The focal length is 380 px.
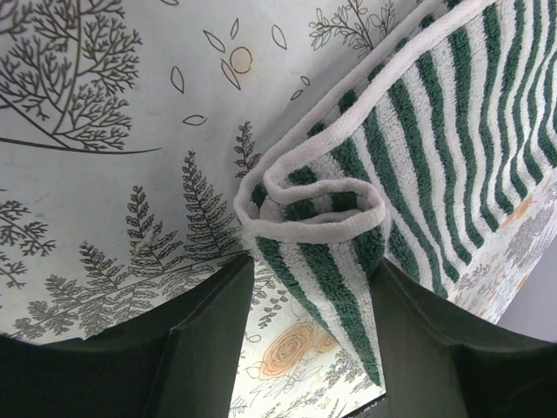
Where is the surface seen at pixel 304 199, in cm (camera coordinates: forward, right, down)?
(12.6, 0.9, -0.3)

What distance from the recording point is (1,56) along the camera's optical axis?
7.9 cm

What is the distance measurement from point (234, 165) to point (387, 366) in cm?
7.9

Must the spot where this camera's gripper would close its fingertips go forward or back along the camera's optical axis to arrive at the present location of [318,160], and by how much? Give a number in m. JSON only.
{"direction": "back", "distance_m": 0.021}

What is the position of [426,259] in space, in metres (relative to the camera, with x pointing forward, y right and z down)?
(0.198, 0.082, 0.028)

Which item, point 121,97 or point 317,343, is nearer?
point 121,97

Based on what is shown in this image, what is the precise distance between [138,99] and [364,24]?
81mm

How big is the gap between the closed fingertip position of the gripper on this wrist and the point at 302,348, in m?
0.095

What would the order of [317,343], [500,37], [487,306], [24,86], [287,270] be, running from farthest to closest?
[487,306] > [317,343] > [500,37] > [287,270] > [24,86]

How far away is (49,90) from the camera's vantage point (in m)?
0.086

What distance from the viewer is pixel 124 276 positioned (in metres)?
0.121

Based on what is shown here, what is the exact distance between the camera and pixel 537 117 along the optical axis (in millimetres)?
221

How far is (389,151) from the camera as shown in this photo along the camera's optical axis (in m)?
0.146

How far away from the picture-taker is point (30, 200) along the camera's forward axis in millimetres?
95

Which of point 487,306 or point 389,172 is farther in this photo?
point 487,306

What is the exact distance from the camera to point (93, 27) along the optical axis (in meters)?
0.085

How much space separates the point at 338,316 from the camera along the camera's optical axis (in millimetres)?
155

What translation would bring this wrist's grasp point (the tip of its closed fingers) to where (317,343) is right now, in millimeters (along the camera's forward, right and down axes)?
(82, 12, 63)

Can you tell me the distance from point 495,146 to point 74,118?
0.662ft

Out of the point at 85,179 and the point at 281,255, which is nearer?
the point at 85,179

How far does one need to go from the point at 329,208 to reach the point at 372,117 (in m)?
0.037

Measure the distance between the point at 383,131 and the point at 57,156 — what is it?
10.4 centimetres

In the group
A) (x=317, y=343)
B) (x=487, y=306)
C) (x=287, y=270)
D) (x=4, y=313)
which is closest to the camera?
(x=4, y=313)

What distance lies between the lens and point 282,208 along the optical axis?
126mm

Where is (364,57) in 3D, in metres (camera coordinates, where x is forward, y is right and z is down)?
(0.136, 0.032, -0.056)

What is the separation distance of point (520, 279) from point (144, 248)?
2.255 ft

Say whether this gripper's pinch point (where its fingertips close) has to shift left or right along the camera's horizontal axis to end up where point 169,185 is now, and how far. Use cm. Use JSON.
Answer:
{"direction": "left", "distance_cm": 4.5}
